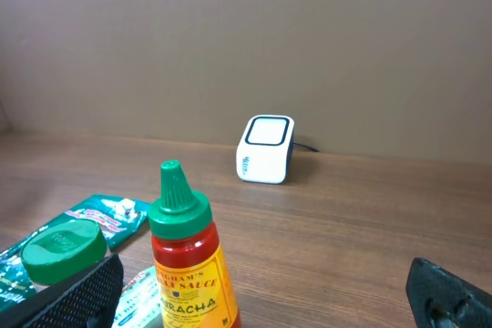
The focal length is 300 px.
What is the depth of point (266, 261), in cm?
35.5
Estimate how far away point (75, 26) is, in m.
0.686
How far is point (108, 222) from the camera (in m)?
0.410
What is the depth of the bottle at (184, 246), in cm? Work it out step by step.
Physical size ≈ 4.2 cm
Endpoints: (153, 251), (218, 242)
Size in pixels = √((218 - 153)² + (251 - 242)²) = 66 px
Distance from the camera = focal length · physical size / size in pixels = 300 · 4.2 / 66 = 19.1 cm
